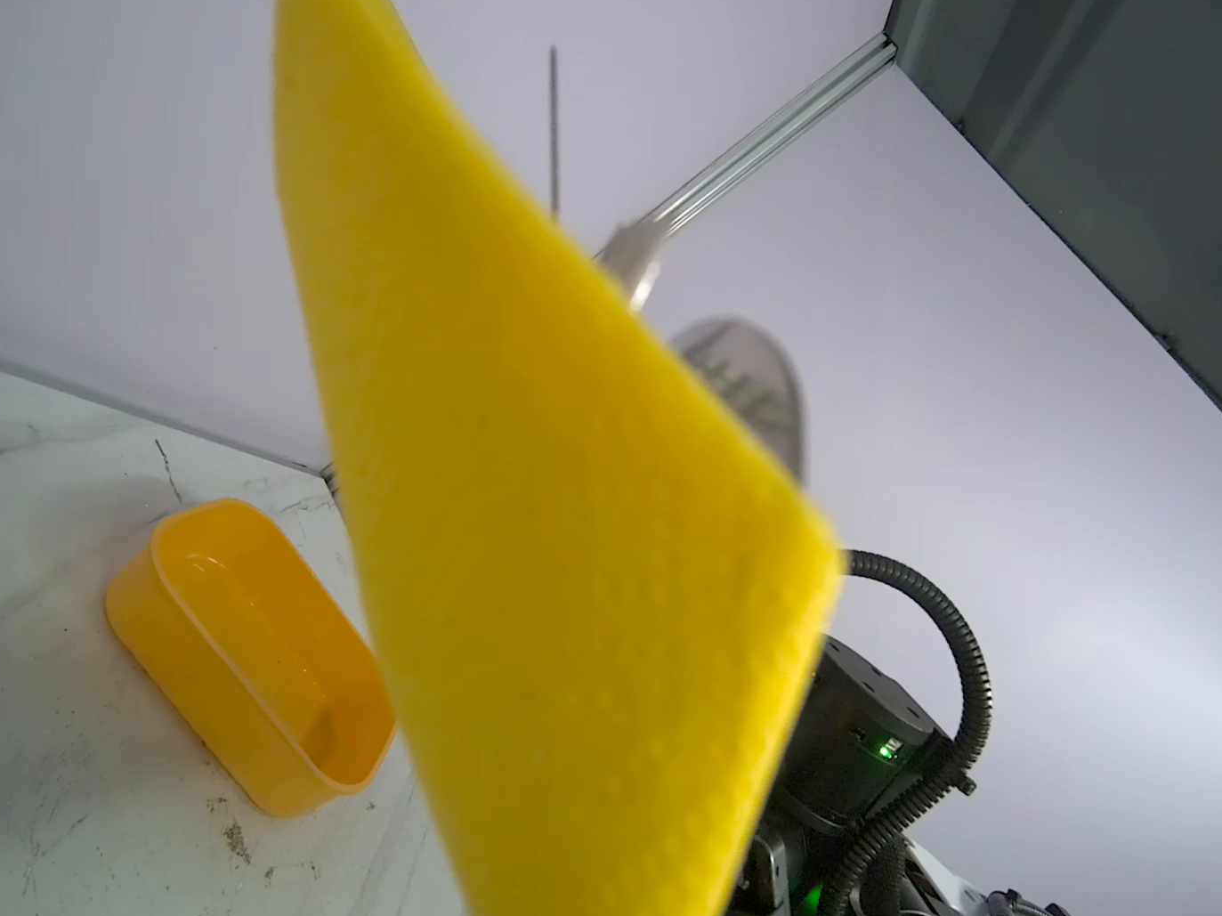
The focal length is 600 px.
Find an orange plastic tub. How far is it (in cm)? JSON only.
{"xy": [230, 623], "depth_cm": 53.0}
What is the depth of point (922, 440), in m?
0.730
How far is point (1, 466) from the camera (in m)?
0.423
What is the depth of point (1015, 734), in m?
0.674
